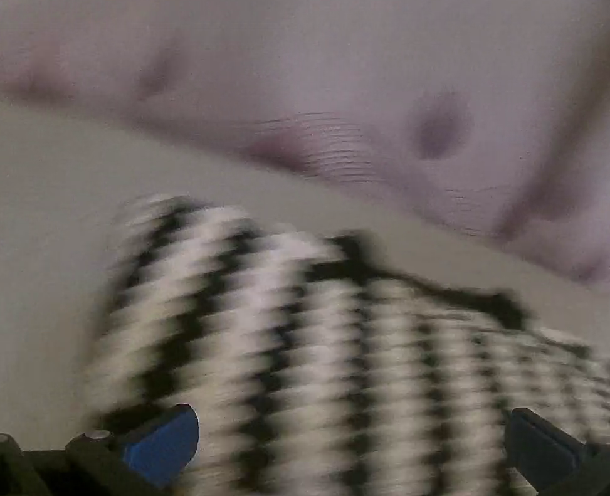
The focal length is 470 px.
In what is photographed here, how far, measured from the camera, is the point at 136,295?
22.7 cm

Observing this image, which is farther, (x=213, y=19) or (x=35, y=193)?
(x=213, y=19)

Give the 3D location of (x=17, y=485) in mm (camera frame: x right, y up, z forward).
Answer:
(-55, -41, 67)

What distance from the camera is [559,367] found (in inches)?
12.03

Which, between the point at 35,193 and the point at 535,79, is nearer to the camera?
the point at 35,193

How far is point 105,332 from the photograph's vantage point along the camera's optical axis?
0.656ft

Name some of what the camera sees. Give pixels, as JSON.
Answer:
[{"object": "striped knitted garment", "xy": [336, 370]}]

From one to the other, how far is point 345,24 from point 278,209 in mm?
177

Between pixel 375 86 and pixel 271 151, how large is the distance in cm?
11.5

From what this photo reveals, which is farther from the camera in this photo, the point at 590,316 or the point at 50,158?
the point at 590,316

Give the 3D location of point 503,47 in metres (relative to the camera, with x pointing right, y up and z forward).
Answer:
(0.185, 0.200, 0.397)

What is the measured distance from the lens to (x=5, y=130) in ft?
1.082

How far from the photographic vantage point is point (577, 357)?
334 millimetres

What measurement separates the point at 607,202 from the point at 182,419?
528mm

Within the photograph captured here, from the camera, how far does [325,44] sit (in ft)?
1.283

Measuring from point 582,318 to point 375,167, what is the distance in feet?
0.895

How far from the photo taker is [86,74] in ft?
1.295

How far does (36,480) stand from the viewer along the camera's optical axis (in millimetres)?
68
